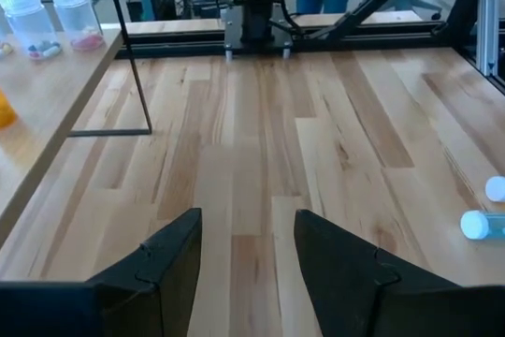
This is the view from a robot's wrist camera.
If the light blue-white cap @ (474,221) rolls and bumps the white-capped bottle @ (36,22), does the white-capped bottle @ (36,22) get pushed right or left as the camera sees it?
left

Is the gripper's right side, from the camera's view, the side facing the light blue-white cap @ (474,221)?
yes

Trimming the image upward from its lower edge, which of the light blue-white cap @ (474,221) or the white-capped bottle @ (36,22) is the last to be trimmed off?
the white-capped bottle

